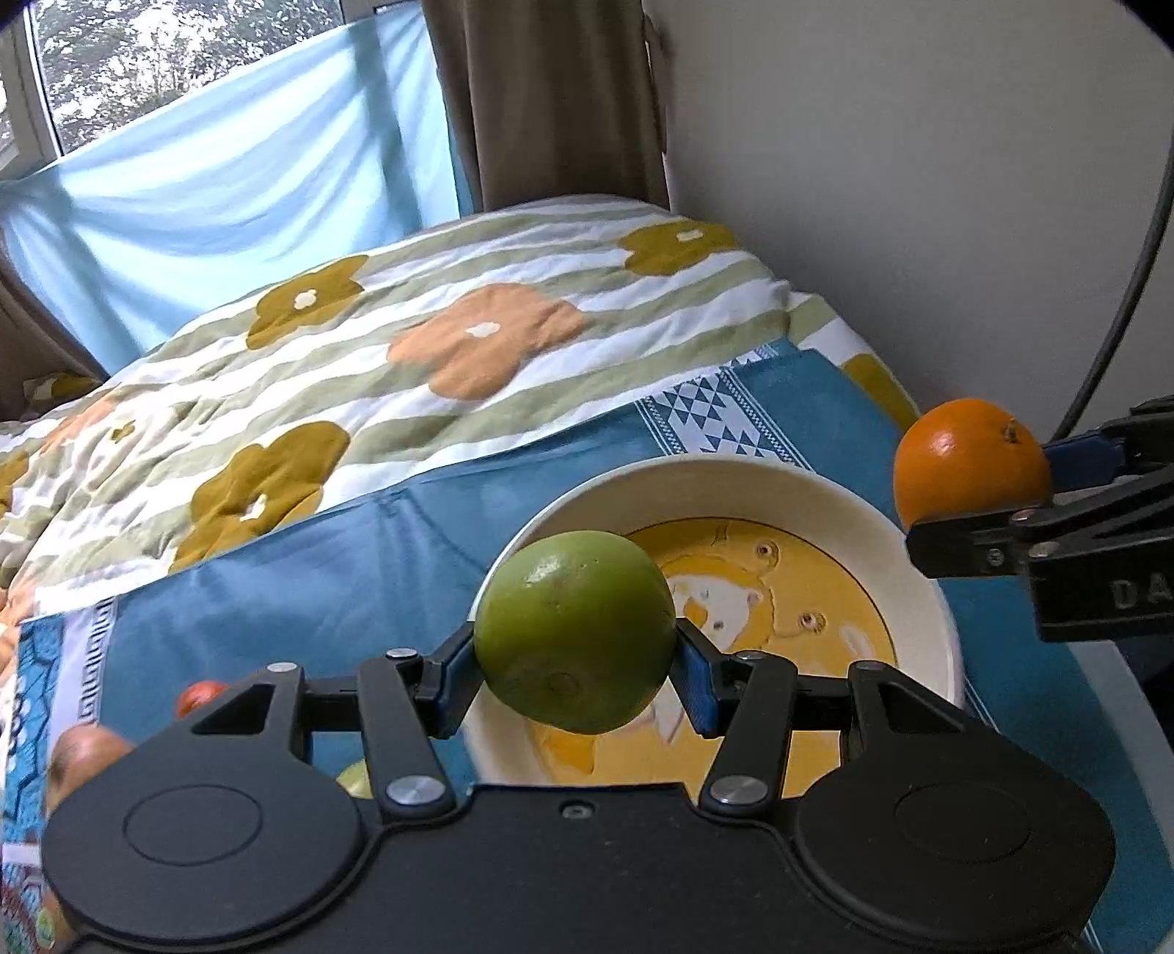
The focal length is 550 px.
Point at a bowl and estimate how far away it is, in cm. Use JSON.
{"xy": [742, 478], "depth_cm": 25.5}
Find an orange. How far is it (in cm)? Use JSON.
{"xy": [969, 459], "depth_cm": 12.4}
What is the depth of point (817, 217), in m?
0.827
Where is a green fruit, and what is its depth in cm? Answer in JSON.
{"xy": [574, 632], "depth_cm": 11.6}
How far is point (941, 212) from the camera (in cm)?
57.1
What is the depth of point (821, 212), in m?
0.807
